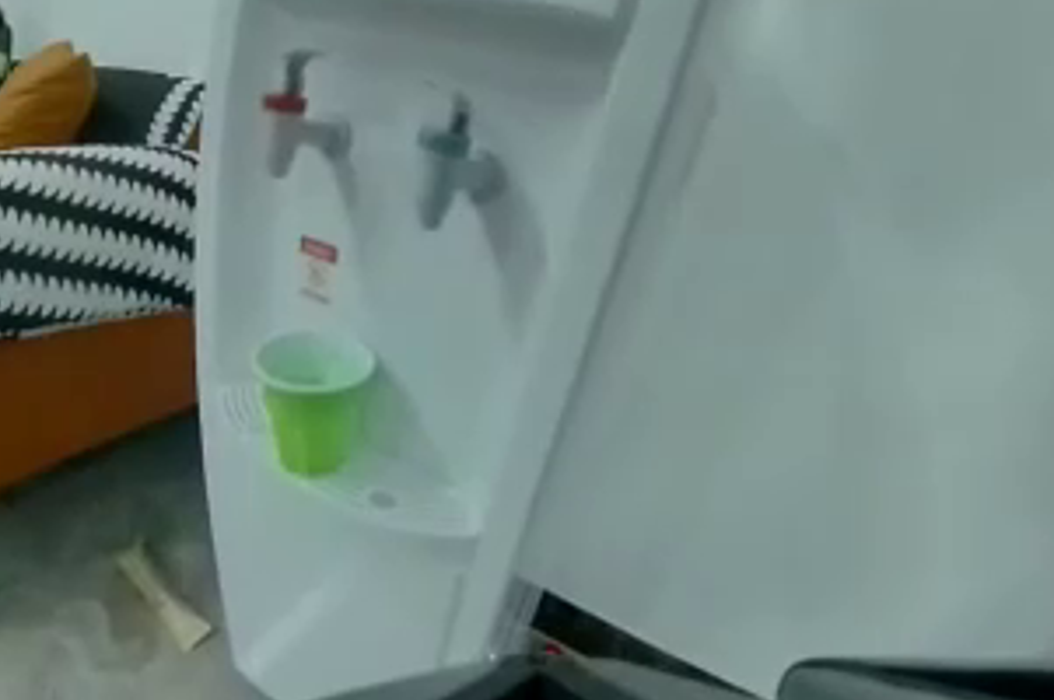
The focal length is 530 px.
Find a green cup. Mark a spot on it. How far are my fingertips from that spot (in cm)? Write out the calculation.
Where the fingertips would meet: pixel (577, 642), depth ~ 11.0 cm
Green cup: pixel (313, 404), depth ~ 29.0 cm
Forward = object depth - fingertip depth = 29.0 - 11.0 = 18.0 cm
Right of the fingertips ~ -13.9 cm
Down from the fingertips ~ -5.1 cm
Total distance = sqrt(forward**2 + right**2 + down**2) = sqrt(18.0**2 + (-13.9)**2 + (-5.1)**2) = 23.3 cm
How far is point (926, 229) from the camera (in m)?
0.417
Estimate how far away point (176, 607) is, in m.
0.630
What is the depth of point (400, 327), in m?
0.329
